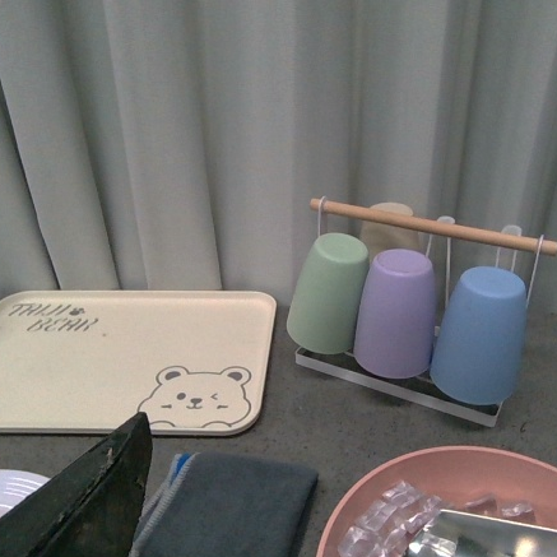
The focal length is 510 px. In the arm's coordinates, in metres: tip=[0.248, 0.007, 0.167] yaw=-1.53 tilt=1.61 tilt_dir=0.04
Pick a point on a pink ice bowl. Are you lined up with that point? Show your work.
Pink ice bowl: pixel (460, 537)
Where the gripper would land if it went straight down: below the picture
Error right in the picture: about 0.081 m
Error up in the picture: about 0.134 m
Picture right, in the arm's axes = (cos(yaw), sin(yaw)) = (cos(-1.53), sin(-1.53)) = (0.041, -0.999)
Picture up, in the arm's axes = (-sin(yaw), cos(yaw)) = (0.999, 0.041)
Move = error right * picture right + error up * picture up = 0.081 * (0.041, -0.999) + 0.134 * (0.999, 0.041) = (0.137, -0.075) m
Target = tip + move = (0.248, 0.007) + (0.137, -0.075) = (0.385, -0.068) m
Length of the move = sqrt(0.137^2 + (-0.075)^2) = 0.156 m
Lined up (within 0.02 m)? 0.156 >= 0.02, so no
